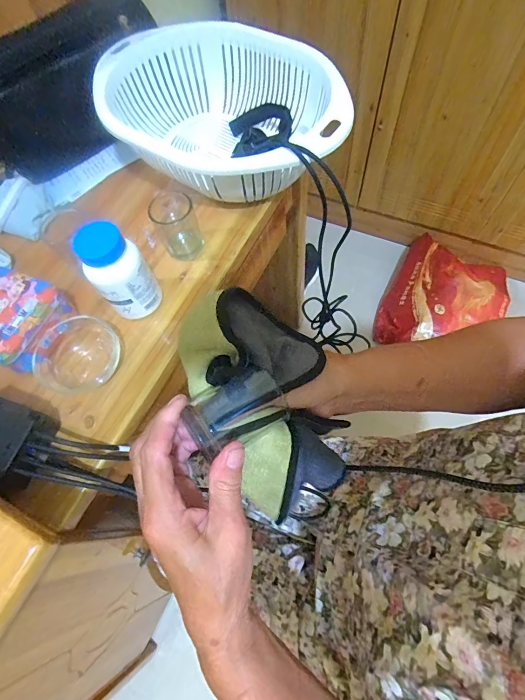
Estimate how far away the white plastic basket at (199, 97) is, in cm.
49.1
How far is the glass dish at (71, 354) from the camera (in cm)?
41.8
